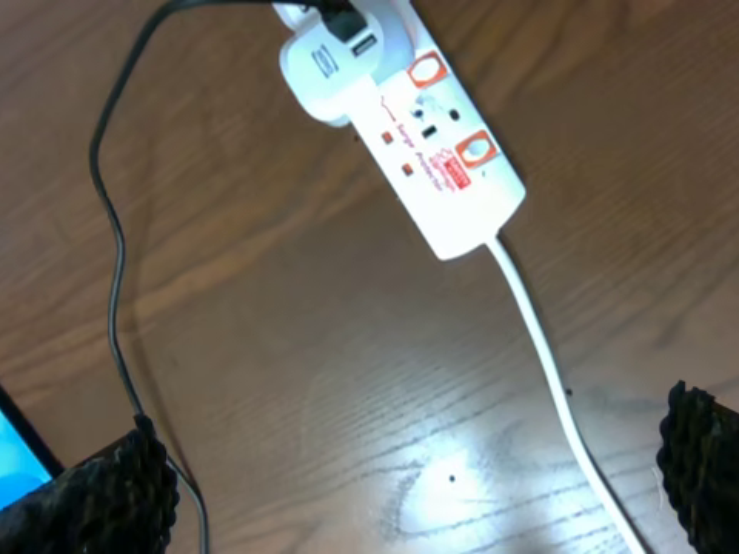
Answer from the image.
Give me the range from the camera to the spot at (530, 465). (Unit: centimetres) Number only. Answer: 32.7
Estimate how far from the lens the spot at (125, 203) is. (Unit: centimetres) Number only. Answer: 36.1
Find the strip and give the pixel. If it isn't there, say "N/A". Answer: (419, 126)
